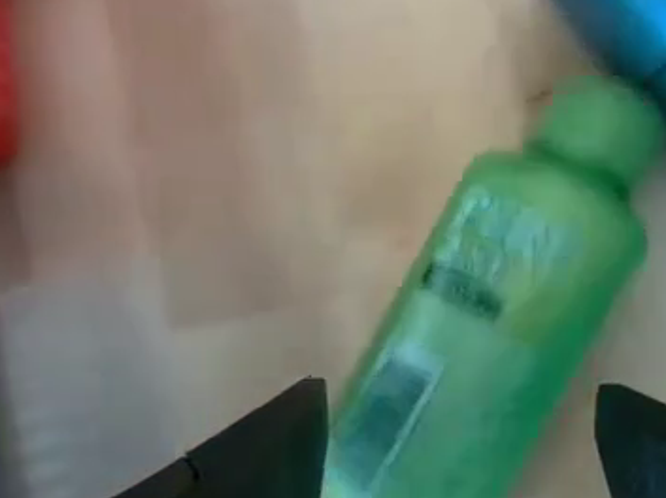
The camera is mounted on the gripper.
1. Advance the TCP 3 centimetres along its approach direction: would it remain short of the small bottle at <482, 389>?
No.
